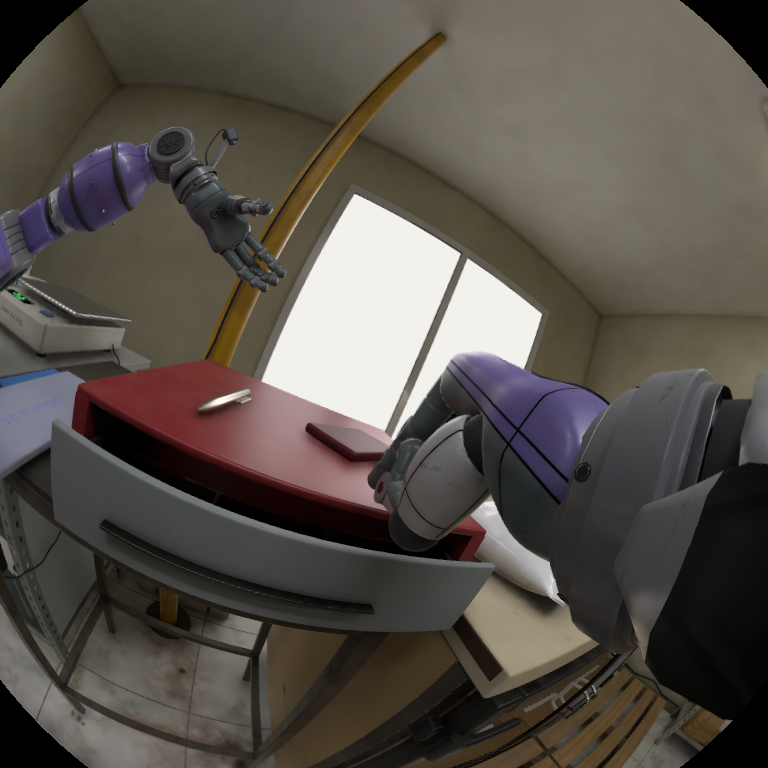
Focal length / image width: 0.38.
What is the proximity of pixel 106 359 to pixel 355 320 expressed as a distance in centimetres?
136.7

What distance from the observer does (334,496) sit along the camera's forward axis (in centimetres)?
19.0

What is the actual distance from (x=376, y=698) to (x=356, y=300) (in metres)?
1.740

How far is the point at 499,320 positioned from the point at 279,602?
2153mm

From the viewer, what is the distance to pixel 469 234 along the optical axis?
1.858 metres

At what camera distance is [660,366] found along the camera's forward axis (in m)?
1.621

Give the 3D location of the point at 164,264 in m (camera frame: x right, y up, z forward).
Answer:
(-1.348, 0.734, 1.334)

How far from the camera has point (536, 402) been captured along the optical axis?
0.068m

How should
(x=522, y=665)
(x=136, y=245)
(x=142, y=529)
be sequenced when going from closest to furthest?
(x=142, y=529) → (x=522, y=665) → (x=136, y=245)

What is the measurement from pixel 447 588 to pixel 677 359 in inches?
104.27

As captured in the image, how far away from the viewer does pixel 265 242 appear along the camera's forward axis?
0.594 m

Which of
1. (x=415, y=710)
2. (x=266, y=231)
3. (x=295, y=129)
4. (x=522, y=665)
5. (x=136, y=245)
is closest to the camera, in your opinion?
(x=522, y=665)

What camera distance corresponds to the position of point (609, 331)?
2230 mm

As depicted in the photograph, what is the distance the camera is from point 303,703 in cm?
20.7

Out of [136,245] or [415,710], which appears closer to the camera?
[415,710]

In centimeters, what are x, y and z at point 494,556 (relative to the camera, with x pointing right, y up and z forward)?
(13.3, -20.8, 29.3)

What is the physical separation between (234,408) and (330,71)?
1973 millimetres

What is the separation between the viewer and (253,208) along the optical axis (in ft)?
0.888

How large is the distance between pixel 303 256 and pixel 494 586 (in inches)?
69.26

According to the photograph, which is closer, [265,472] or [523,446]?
[523,446]

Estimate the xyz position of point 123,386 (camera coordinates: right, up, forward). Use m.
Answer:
(-0.208, -0.002, 0.168)

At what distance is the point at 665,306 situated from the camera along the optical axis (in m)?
1.573

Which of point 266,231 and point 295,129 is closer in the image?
point 266,231
